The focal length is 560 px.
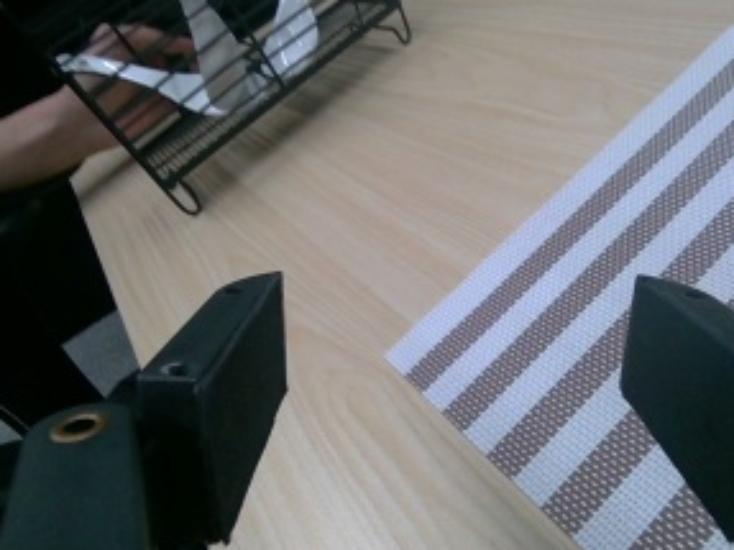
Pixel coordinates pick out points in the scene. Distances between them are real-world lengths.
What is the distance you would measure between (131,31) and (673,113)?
0.379 metres

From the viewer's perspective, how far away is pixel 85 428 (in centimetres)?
6.8

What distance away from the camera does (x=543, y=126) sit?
0.260 meters

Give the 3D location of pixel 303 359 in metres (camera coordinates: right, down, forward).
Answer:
(-0.026, 0.035, 0.233)

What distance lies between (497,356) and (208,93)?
25.3cm

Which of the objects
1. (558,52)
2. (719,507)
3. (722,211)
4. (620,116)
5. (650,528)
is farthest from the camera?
(558,52)

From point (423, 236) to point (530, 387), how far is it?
0.311 feet

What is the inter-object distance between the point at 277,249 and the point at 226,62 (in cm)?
12.8

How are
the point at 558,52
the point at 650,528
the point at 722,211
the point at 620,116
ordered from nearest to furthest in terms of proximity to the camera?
the point at 650,528
the point at 722,211
the point at 620,116
the point at 558,52

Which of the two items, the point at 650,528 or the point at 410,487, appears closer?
the point at 650,528

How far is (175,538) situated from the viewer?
7.2cm

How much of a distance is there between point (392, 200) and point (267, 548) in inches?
6.46

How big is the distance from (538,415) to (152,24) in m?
0.420

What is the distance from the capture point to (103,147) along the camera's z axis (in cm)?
47.4

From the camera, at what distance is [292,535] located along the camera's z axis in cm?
18.1

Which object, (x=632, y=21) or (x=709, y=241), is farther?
(x=632, y=21)

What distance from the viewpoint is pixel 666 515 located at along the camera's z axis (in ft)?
0.438

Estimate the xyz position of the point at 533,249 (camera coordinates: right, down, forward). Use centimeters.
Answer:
(6.5, -1.0, 21.2)

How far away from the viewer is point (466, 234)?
0.236 meters

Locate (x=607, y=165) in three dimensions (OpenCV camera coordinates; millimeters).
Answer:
(100, -46, 223)

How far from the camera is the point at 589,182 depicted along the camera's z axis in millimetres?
221

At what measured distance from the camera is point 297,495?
0.191m

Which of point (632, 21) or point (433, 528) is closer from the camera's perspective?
point (433, 528)
